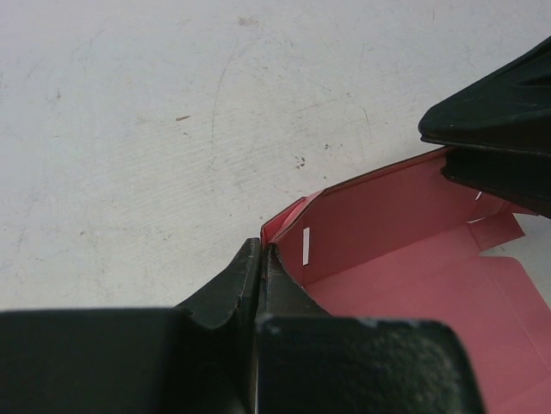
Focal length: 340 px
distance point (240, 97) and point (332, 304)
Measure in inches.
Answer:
7.6 inches
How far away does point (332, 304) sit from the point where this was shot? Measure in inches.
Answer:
8.2 inches
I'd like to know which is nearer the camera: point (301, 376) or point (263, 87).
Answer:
point (301, 376)
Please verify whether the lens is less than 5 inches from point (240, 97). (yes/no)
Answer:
no
